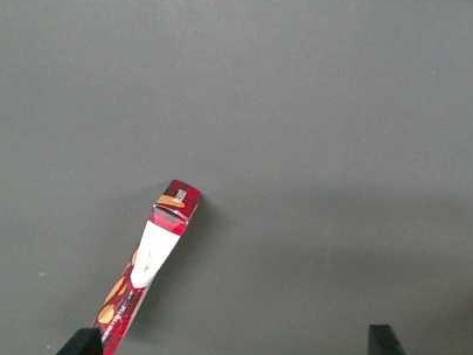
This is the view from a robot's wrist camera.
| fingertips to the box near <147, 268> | 34 cm |
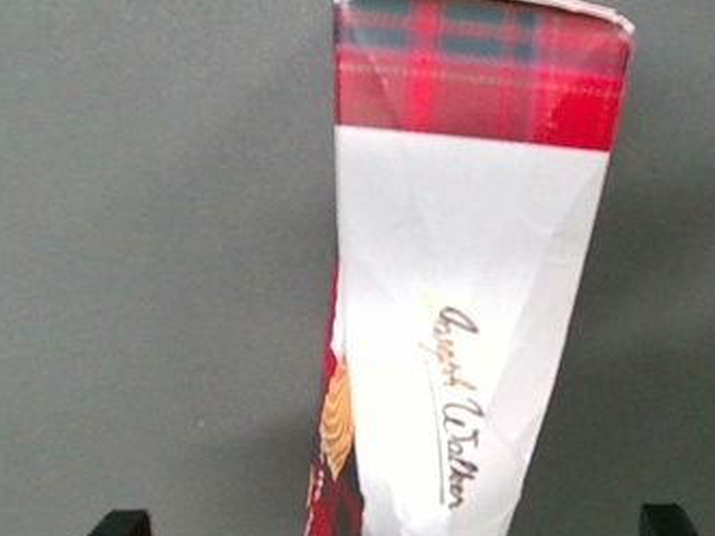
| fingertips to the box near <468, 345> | 6 cm |
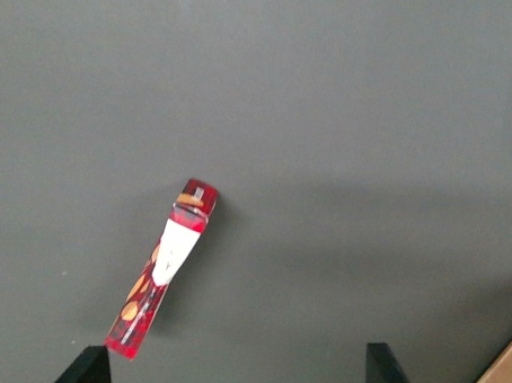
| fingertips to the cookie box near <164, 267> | 33 cm |
